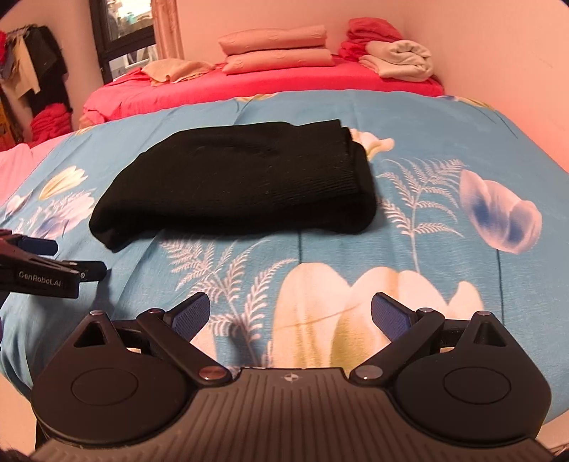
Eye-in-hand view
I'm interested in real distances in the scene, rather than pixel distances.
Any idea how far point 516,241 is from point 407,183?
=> about 13.3 cm
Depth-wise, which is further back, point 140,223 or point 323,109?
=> point 323,109
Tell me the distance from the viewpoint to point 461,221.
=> about 21.0 cm
